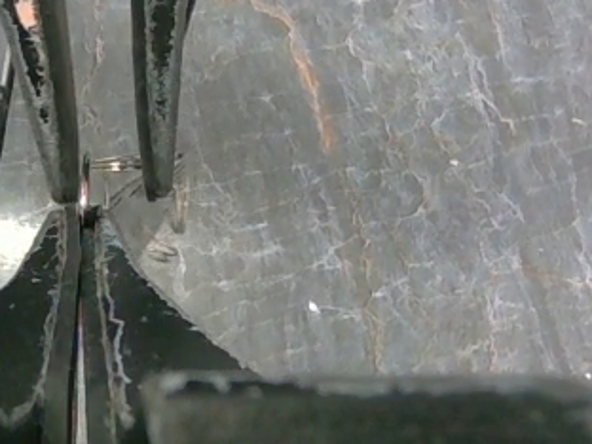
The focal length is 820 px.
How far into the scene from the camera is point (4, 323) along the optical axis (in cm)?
8.8

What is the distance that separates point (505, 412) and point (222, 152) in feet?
1.27

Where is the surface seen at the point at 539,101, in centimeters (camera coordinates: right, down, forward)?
(12.3, -6.4, 46.7)

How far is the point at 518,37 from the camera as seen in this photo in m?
0.47

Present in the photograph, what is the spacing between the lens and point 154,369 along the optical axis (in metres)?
0.08

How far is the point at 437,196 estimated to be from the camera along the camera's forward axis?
44.0 centimetres

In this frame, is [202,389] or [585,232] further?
[585,232]

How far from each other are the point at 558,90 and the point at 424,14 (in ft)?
0.26

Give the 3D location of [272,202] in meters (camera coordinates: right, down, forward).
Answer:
(-0.013, -0.010, 0.419)

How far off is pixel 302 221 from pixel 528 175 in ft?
0.39

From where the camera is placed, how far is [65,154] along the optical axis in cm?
14.1

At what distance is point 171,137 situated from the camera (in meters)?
0.14

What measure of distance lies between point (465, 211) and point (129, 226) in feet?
0.55

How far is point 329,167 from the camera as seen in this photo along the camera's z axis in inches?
16.96

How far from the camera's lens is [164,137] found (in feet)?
0.47

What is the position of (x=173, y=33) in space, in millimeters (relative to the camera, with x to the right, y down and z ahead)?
(-20, -31, 132)

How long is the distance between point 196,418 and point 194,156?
0.39 meters

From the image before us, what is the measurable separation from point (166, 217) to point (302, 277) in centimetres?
7.2

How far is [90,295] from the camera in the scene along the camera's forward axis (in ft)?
0.34
